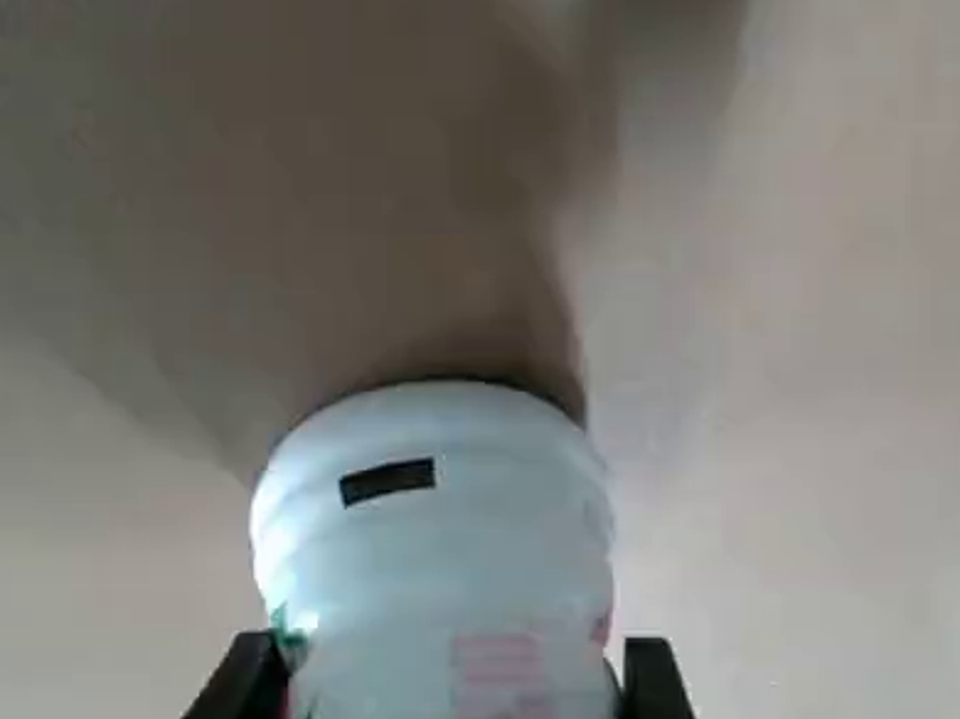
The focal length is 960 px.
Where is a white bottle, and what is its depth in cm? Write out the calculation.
Pixel: (432, 518)
Opposite edges: (299, 662), (604, 662)
Apparent size = 604 − 299 = 305 px
Real size ≈ 4.3 cm
Depth = focal length × real size ÷ apparent size = 960 × 4.3 ÷ 305 = 13.5 cm
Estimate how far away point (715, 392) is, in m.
0.167
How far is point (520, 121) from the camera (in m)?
0.111
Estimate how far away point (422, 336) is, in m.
0.142
